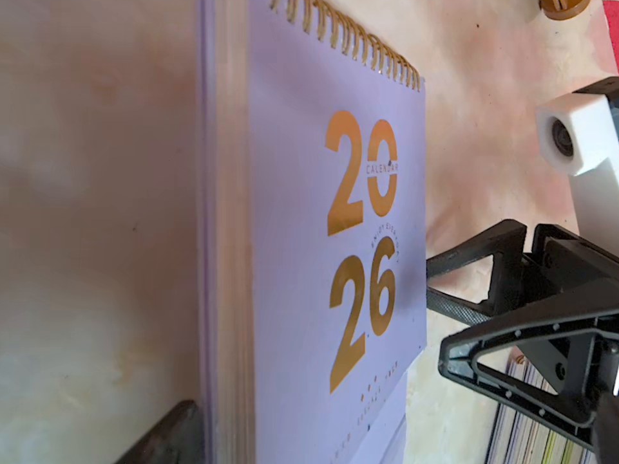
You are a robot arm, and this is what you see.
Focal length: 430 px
Give the depth of the point at x=433, y=8 relative to the camera. Roughly is fine. Reply in plain English.
The camera depth at the point at x=433, y=8 is 9 inches.
Work out how far the point at x=430, y=211 is from the camera's viewpoint. Roughly is fine. Reply in plain English.
Looking through the camera, the point at x=430, y=211 is about 10 inches away.
Please give distance of the point at x=440, y=246 from the point at x=113, y=287. Roughly is fine. Reply in plain English.
The distance from the point at x=440, y=246 to the point at x=113, y=287 is 7 inches.
Which one is closer up, the point at x=113, y=287 or the point at x=440, y=246? Reply in plain English.
Between the point at x=113, y=287 and the point at x=440, y=246, the one closer to the camera is the point at x=113, y=287.
Estimate depth: the point at x=458, y=309. Roughly is fine. Reply in plain English.
The camera's distance to the point at x=458, y=309 comes out to 9 inches.
